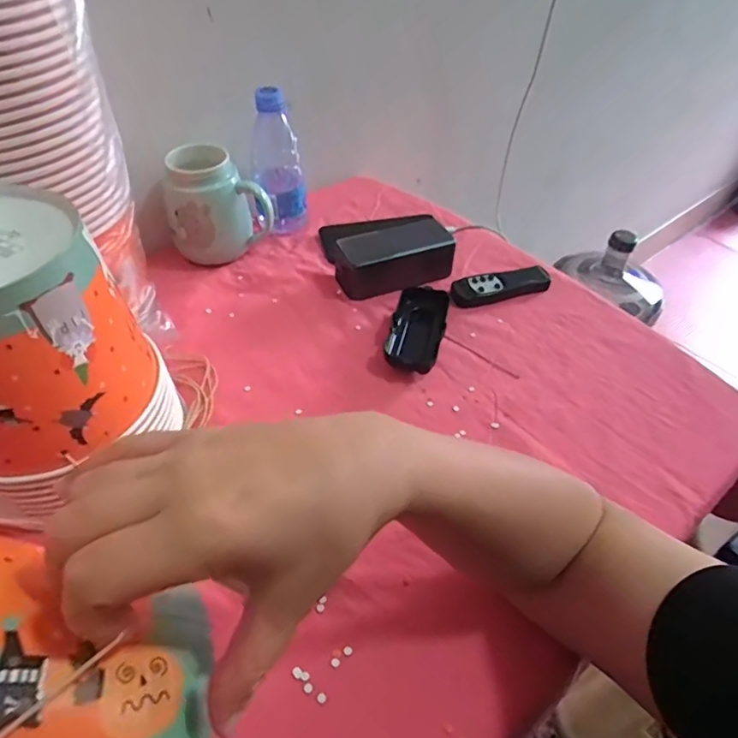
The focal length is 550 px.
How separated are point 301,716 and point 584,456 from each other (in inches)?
11.71

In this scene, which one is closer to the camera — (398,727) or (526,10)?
(398,727)

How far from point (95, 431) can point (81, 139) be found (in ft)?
0.72

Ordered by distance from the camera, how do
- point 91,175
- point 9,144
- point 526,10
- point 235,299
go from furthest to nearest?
1. point 526,10
2. point 235,299
3. point 91,175
4. point 9,144

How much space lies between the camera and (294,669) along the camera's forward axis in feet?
1.14

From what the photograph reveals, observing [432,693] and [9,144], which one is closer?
[432,693]

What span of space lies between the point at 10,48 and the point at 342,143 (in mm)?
1008

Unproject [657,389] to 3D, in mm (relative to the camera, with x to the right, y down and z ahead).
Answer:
(281, 20, 533)

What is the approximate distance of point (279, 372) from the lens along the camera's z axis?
20.76 inches

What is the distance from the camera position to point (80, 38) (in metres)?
0.38

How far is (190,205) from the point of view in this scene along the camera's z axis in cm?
57.7

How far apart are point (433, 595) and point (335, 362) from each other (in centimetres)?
24.2

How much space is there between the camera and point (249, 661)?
0.645 feet

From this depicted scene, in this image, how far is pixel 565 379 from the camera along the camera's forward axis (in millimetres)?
534

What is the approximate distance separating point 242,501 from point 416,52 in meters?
1.19

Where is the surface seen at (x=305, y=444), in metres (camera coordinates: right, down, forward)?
(-0.024, 0.028, 0.204)

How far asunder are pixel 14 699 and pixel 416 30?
1272 millimetres

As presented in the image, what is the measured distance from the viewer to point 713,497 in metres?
0.46

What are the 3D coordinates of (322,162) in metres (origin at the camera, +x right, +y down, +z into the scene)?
(-0.115, -0.510, 1.348)

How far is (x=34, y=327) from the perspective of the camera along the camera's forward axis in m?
0.31

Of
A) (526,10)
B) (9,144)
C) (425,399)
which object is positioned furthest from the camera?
(526,10)

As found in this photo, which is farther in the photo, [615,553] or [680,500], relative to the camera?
[680,500]

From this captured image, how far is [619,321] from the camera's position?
0.60 meters
